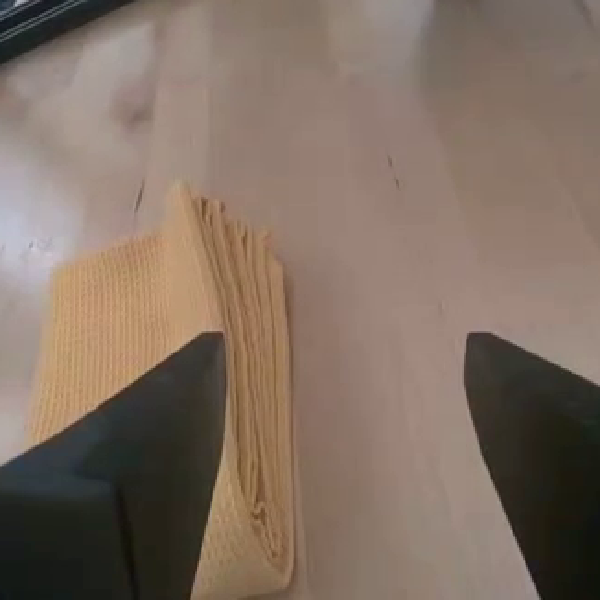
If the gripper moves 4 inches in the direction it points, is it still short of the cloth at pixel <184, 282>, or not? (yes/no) Yes.
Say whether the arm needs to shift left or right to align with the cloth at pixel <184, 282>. left
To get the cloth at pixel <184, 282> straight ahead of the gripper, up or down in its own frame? Down.
